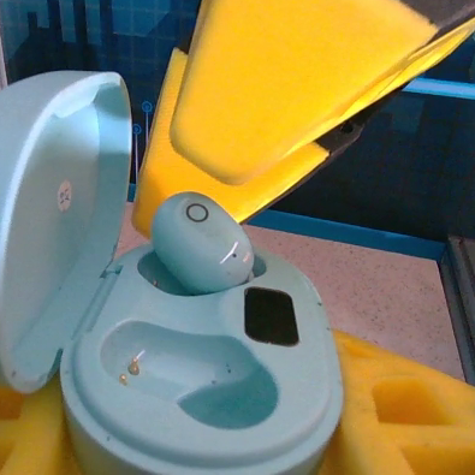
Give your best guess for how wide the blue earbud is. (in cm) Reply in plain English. A gripper closing on the blue earbud needs an opening of about 2.0 centimetres.
